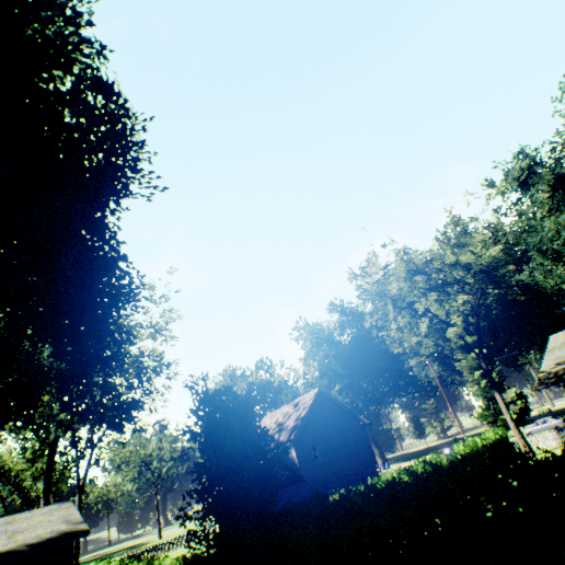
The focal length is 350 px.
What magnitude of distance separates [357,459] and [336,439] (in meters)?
3.10

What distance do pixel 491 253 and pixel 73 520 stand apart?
109 feet

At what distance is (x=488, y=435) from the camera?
3200cm

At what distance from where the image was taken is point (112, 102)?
14.8m

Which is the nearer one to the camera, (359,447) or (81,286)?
(81,286)

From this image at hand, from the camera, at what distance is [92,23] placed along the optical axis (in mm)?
10323

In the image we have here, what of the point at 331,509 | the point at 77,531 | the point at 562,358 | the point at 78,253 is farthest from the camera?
the point at 77,531

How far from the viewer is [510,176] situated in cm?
5550

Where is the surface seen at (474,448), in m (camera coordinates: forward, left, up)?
(28.24, -15.46, -13.42)

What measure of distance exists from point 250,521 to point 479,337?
29022 millimetres

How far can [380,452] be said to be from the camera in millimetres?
75157

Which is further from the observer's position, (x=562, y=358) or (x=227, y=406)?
(x=562, y=358)

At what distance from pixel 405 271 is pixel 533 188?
35454 mm

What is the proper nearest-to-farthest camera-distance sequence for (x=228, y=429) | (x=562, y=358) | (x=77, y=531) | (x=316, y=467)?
(x=228, y=429) < (x=562, y=358) < (x=77, y=531) < (x=316, y=467)

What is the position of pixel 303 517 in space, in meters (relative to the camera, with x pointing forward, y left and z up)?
(13.00, -0.78, -8.83)

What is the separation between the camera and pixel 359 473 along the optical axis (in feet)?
120

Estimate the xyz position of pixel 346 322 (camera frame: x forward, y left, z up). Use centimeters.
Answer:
(7980, -1445, -917)

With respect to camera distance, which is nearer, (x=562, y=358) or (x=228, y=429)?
(x=228, y=429)

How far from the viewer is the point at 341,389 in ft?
237

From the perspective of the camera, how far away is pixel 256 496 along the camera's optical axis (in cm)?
1215

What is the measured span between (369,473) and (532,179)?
157 ft

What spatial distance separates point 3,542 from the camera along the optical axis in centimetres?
1769

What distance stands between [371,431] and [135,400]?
59.2 m
